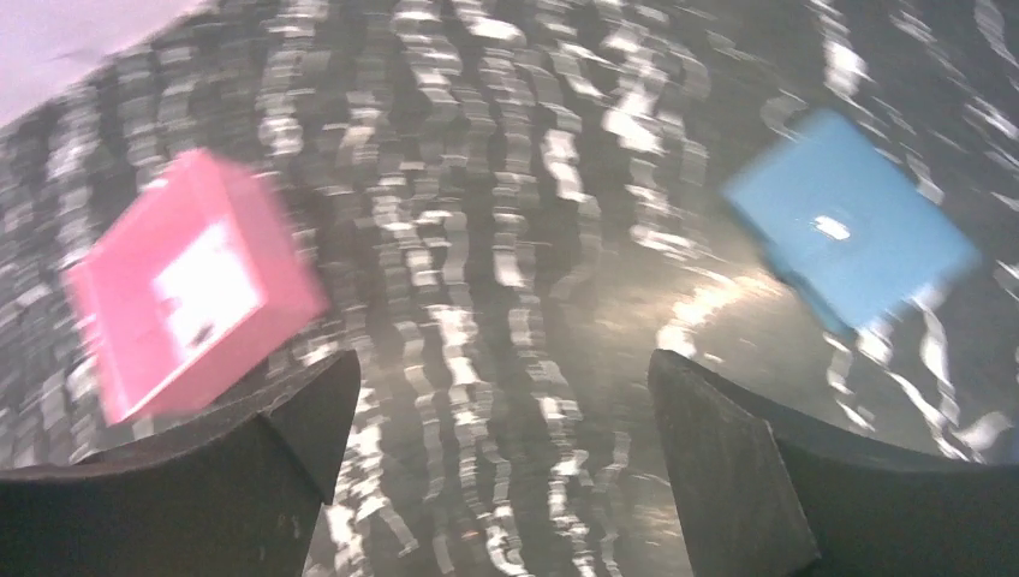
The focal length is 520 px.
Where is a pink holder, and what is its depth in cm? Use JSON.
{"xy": [196, 289], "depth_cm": 49.2}
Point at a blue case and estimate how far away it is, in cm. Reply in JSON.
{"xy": [860, 243], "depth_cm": 27.1}
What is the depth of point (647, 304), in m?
0.338
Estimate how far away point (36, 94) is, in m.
0.618
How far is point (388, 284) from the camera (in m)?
0.415
